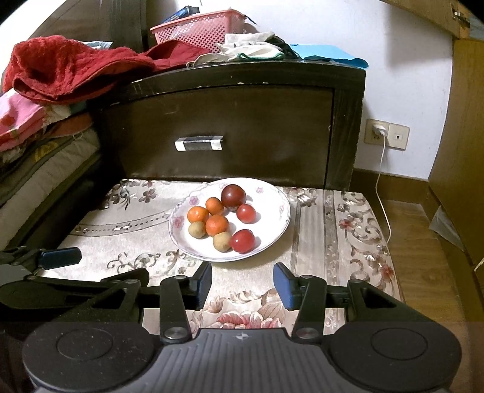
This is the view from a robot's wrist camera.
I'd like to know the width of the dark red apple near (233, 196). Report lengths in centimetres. 4.0 cm
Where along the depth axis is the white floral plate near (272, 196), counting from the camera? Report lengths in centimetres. 36.0 cm
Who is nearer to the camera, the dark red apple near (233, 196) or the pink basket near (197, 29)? the dark red apple
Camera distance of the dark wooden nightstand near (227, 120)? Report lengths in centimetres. 35.3 cm
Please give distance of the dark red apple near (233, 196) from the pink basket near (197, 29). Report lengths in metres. 0.465 m
